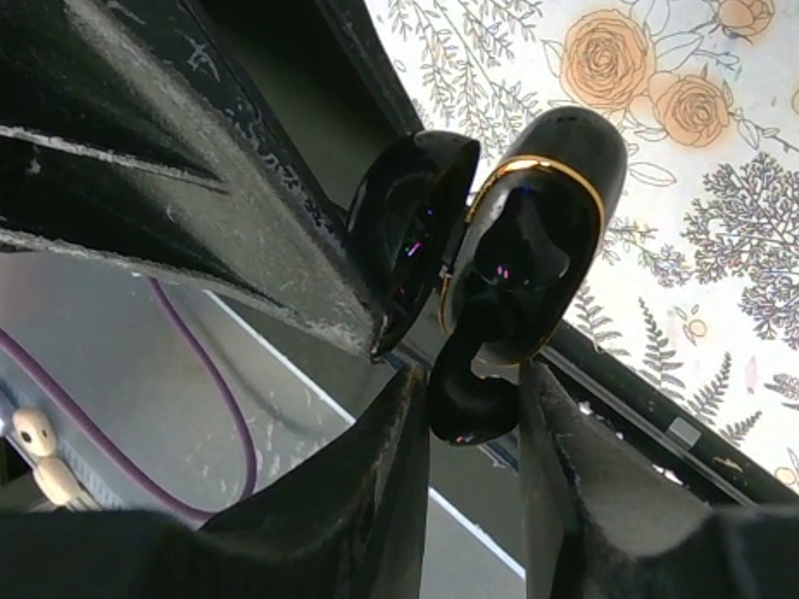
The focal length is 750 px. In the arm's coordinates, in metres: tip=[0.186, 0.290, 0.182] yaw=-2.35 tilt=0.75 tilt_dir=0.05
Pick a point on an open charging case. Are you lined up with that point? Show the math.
Open charging case: at (537, 232)
Going straight down, the gripper lands at: (743, 181)
Gap right in the image ~ 0.016 m, after correcting for the viewing angle (in raw pixels, the point is left of the landing spot)
Gap up in the image ~ 0.035 m, after correcting for the viewing angle (in raw pixels, the point is below the landing spot)
Image right, in the arm's axes = (cos(yaw), sin(yaw)) = (cos(-2.35), sin(-2.35)) = (-0.703, -0.711)
Image up, in the arm's axes = (-sin(yaw), cos(yaw)) = (0.711, -0.703)
Move = gap right * image right + gap up * image up = 0.016 * (-0.703, -0.711) + 0.035 * (0.711, -0.703) = (0.014, -0.036) m
Goal = tip + move = (0.186, 0.290) + (0.014, -0.036) = (0.200, 0.254) m
Distance to move = sqrt(0.014**2 + (-0.036)**2) = 0.039 m
Lined up (within 0.02 m)? 0.039 >= 0.02, so no
